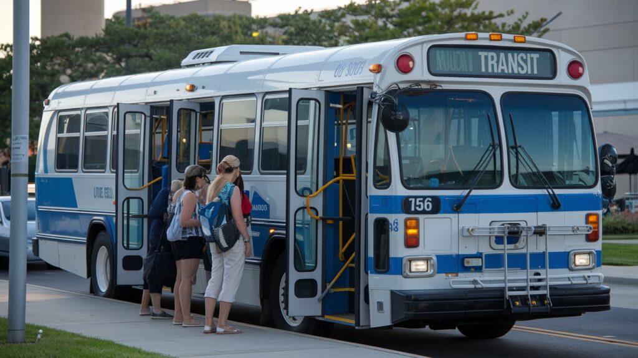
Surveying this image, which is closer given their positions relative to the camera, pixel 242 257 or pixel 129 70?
pixel 242 257

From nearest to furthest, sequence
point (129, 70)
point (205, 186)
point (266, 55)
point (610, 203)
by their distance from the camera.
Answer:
point (205, 186), point (266, 55), point (610, 203), point (129, 70)

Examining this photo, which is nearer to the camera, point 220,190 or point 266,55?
point 220,190

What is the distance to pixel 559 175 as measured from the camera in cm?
1075

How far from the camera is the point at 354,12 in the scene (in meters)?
39.5

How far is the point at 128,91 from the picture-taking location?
50.6 ft

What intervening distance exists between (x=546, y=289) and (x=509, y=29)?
92.7ft

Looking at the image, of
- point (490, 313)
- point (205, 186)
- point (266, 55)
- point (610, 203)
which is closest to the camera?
point (490, 313)

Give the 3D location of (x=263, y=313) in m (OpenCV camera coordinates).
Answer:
(-0.62, 1.49, 12.12)

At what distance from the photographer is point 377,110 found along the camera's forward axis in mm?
10180

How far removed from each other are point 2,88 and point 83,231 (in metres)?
29.4

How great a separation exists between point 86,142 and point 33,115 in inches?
1058

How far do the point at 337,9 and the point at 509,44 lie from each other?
1316 inches

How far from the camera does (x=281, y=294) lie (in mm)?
11875

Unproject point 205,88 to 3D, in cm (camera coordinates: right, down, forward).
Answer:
(-140, -111, 1354)

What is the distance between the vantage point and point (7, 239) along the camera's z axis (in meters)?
21.7

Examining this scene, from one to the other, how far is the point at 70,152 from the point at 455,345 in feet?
25.0

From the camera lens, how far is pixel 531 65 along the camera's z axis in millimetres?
10875

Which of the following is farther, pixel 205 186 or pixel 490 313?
pixel 205 186

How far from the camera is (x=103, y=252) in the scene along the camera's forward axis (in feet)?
51.6

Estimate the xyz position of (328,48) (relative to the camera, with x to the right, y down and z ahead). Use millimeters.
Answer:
(99, -1431, 12047)

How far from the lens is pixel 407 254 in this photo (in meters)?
10.0

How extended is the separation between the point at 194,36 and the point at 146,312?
107 ft
